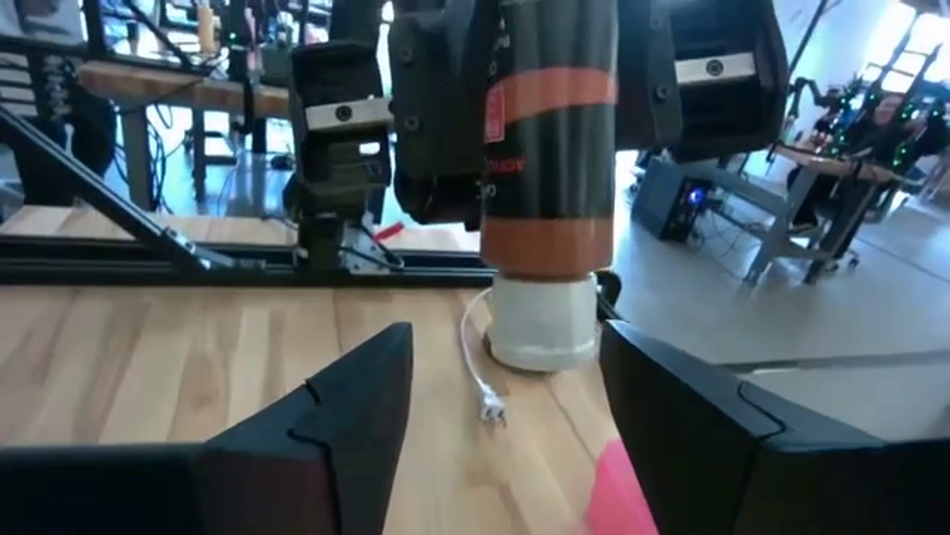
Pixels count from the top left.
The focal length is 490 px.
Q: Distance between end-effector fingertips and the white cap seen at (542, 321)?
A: 1.0 cm.
